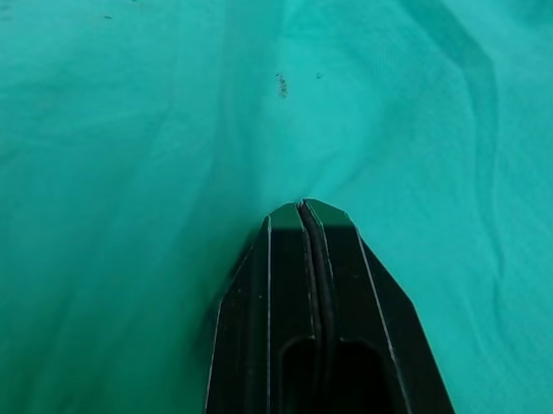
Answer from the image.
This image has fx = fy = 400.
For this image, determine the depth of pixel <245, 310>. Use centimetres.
6.2 centimetres.
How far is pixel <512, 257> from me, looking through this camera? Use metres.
0.101 metres.
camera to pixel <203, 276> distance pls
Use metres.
0.086 metres.
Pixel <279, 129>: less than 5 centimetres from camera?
No.
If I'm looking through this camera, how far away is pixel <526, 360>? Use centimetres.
8.9 centimetres.
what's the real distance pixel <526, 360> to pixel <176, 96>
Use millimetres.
103 millimetres.
